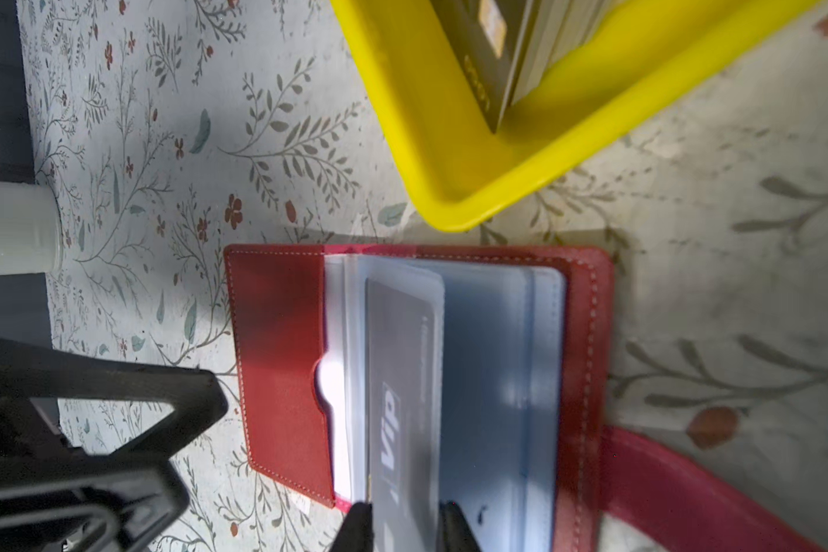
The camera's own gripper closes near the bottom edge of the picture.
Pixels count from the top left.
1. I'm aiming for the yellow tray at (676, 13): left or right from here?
right
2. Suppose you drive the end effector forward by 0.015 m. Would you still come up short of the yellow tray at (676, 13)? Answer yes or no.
yes
